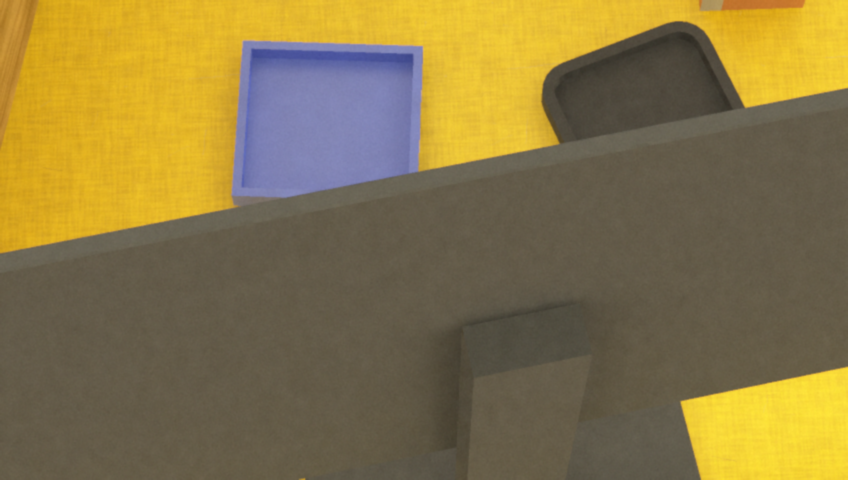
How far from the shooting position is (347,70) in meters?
1.38

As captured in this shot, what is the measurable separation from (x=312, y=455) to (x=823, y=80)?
0.42 metres

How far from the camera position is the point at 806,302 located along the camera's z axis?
110.7cm

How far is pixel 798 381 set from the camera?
1311mm

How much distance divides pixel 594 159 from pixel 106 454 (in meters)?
0.34

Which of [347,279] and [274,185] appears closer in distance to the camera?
[347,279]

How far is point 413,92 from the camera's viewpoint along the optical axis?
1.36 meters

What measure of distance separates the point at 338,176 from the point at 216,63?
4.26 inches

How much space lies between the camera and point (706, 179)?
0.92 metres

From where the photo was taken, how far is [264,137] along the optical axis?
136.4 cm

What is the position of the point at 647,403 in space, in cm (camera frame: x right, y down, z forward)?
(12.0, 8.8, 121.4)

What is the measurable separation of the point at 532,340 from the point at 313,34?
0.42 m

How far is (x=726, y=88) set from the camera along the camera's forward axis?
4.477 feet

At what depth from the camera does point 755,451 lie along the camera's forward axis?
4.249 ft

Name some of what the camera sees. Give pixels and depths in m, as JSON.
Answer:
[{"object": "tray", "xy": [324, 117], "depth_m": 1.369}]

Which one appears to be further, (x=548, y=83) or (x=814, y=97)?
(x=548, y=83)

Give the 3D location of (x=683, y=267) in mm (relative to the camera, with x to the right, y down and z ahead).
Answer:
(117, 12, 1020)

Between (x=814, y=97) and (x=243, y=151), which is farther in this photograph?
(x=243, y=151)
